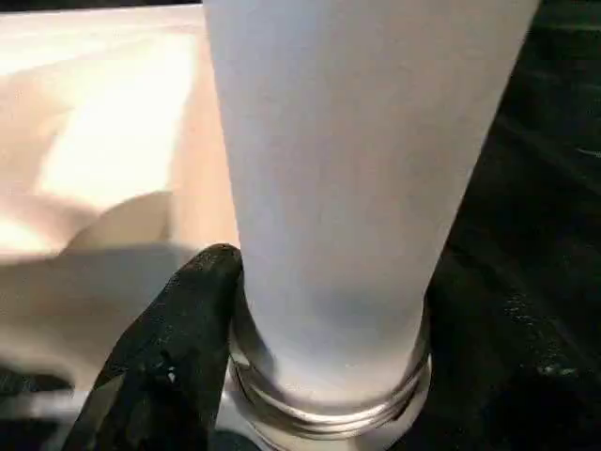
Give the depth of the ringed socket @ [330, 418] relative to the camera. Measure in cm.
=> 8.4 centimeters.
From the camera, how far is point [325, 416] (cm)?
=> 8.4 centimeters.
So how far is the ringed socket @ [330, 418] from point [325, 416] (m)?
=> 0.001 meters.
